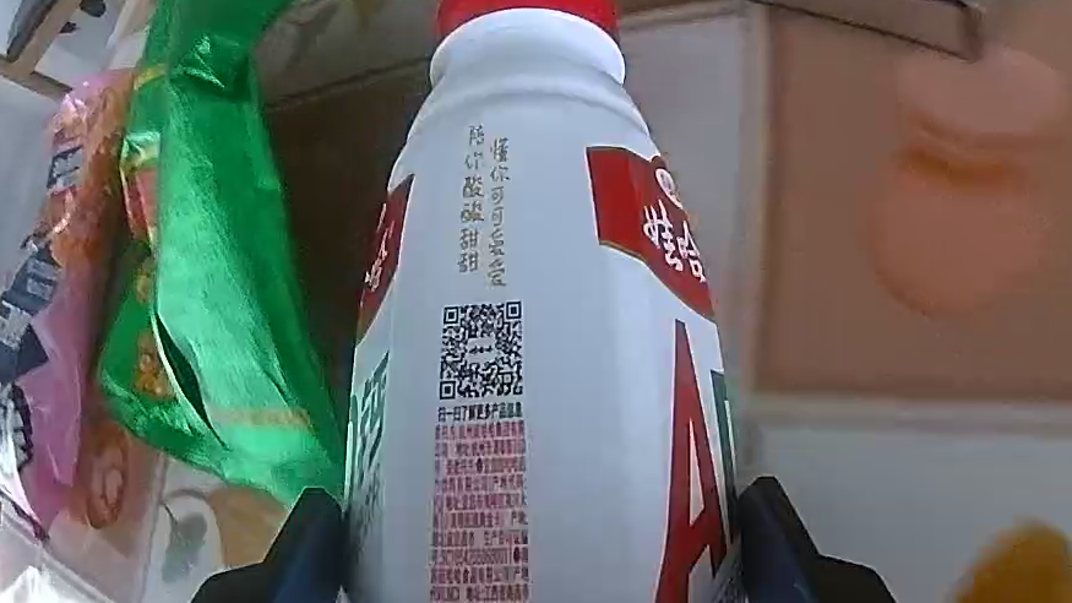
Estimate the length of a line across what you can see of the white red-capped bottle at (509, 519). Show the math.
Actual span ≈ 5.3 cm
Edges: (351, 520), (732, 518)
Span in pixels = √((732 − 351)² + (520 − 518)²) = 381 px
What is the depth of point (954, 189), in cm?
13.0
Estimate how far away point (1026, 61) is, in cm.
12.7
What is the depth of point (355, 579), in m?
0.10
